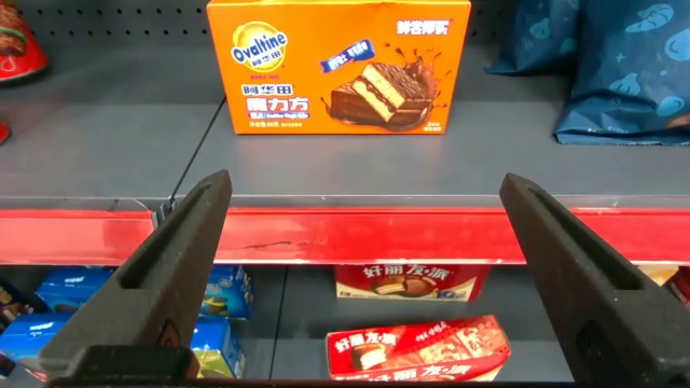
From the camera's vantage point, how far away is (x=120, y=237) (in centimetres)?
24.3

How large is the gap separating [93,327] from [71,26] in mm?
551

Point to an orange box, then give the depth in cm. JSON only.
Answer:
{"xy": [340, 64], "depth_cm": 27.1}

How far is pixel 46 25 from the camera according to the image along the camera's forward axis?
1.456ft

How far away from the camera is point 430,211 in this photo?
0.781ft

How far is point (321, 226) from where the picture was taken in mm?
242

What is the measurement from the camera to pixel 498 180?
25.5 cm

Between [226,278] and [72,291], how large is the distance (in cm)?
22.7

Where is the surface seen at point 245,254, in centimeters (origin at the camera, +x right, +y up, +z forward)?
(-7.0, -4.4, 25.1)

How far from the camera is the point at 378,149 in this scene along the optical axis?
28.6 cm

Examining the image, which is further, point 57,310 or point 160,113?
point 57,310

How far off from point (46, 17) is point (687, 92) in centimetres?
66.4

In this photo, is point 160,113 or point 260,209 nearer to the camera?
point 260,209

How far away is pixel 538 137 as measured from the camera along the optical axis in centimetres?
29.7

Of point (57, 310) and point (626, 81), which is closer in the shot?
point (626, 81)

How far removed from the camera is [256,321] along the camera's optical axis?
623mm

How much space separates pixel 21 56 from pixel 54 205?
233 mm

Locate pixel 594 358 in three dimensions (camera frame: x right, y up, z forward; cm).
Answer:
(5.5, -3.6, 7.7)
